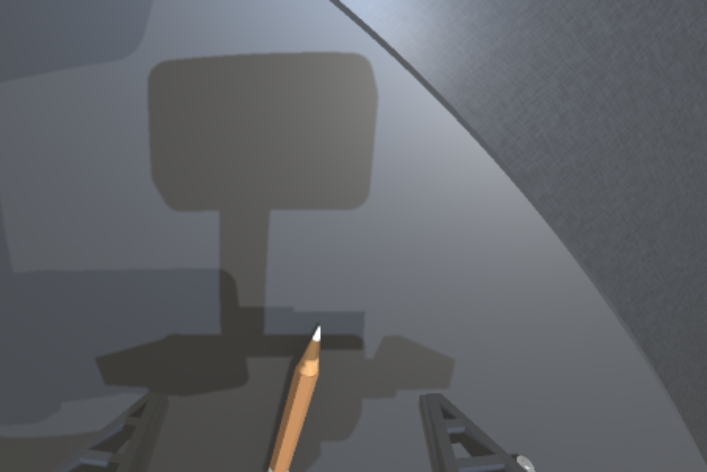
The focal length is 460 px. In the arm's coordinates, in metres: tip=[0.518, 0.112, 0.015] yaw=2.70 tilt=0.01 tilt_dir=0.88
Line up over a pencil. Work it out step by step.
Pencil: pixel (294, 411)
Where the gripper would land: (298, 310)
Offset right in the image ~ -0.003 m
Offset up in the image ~ -0.043 m
Image right, in the arm's axes = (cos(yaw), sin(yaw)) = (cos(2.70), sin(2.70)) = (-0.904, 0.427)
Image up, in the arm's axes = (-sin(yaw), cos(yaw)) = (-0.427, -0.904)
Move = offset right * image right + offset up * image up = -0.003 * (-0.904, 0.427) + (-0.043) * (-0.427, -0.904) = (0.021, 0.038) m
Target = tip + move = (0.518, 0.112) + (0.021, 0.038) = (0.539, 0.150) m
Distance to move = sqrt(0.021**2 + 0.038**2) = 0.043 m
Lined up already (within 0.02 m)? 0.043 >= 0.02, so no
